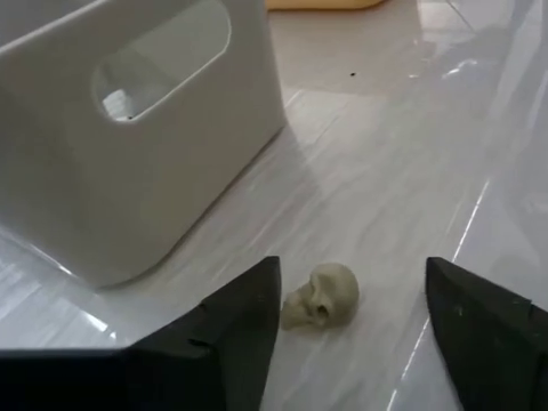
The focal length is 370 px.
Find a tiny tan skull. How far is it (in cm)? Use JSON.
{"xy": [323, 298], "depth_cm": 10.4}
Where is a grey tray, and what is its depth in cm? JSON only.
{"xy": [102, 136], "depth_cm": 10.2}
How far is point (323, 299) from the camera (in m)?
0.103
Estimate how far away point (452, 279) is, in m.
0.088
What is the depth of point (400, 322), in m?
0.104
